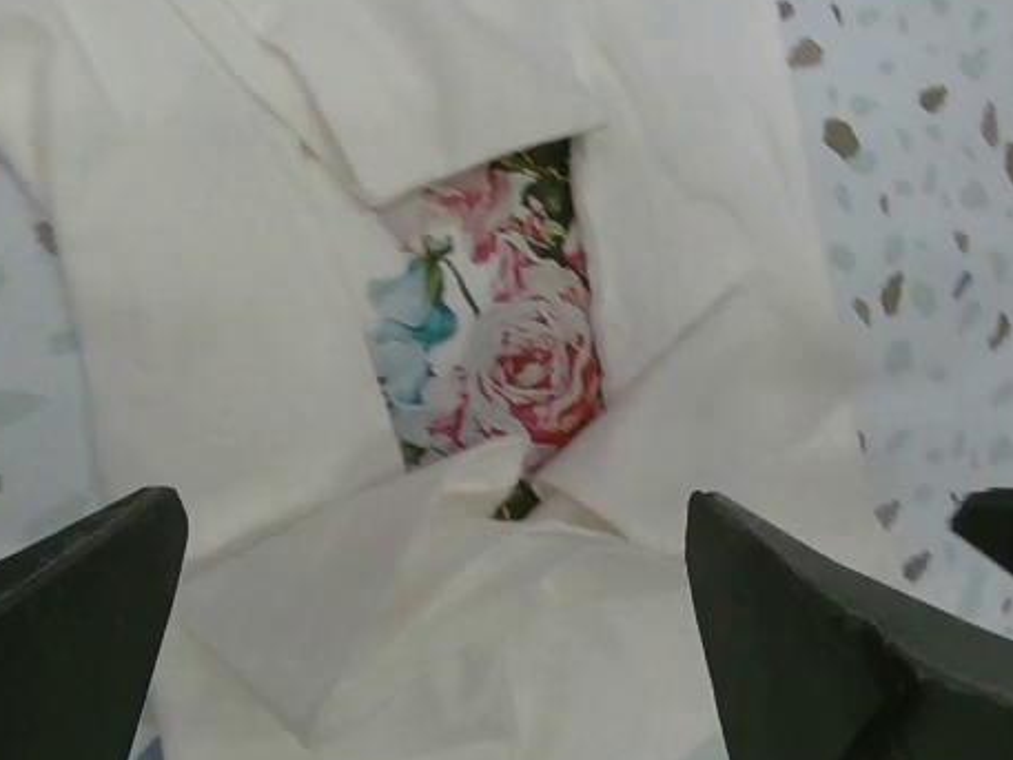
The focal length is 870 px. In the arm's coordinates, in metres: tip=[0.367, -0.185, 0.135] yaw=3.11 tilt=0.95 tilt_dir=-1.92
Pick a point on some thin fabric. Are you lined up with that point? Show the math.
Thin fabric: pixel (227, 38)
Going straight down, the gripper lands at: (286, 462)
Error right in the picture ≈ -0.020 m
Error up in the picture ≈ 0.126 m
Picture right, in the arm's axes = (cos(yaw), sin(yaw)) = (cos(3.11), sin(3.11)) = (-1.000, 0.032)
Picture up, in the arm's axes = (-sin(yaw), cos(yaw)) = (-0.032, -1.000)
Move = error right × picture right + error up × picture up = -0.020 × (-1.000, 0.032) + 0.126 × (-0.032, -1.000) = (0.016, -0.127) m
Goal = tip + move = (0.367, -0.185) + (0.016, -0.127) = (0.383, -0.312) m
Distance to move = √(0.016² + (-0.127)²) = 0.128 m
Lined up (within 0.02 m)? 0.128 ≥ 0.02, so no
